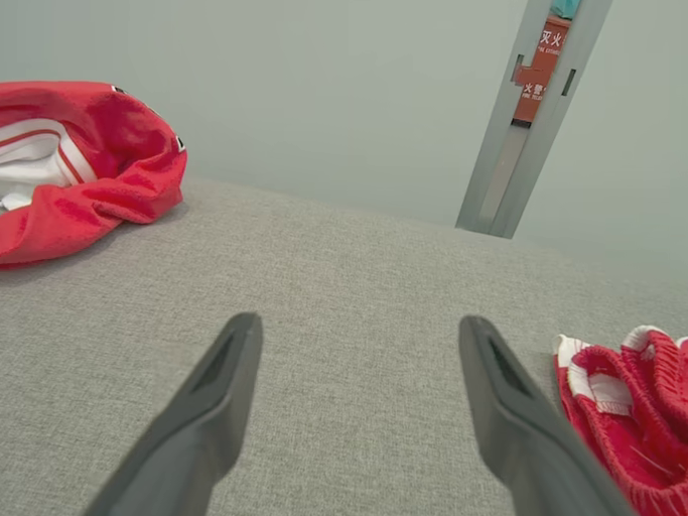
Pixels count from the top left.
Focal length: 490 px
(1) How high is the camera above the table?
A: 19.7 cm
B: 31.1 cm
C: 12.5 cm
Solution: A
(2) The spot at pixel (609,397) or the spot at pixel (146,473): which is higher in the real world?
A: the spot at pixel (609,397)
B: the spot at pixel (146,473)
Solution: B
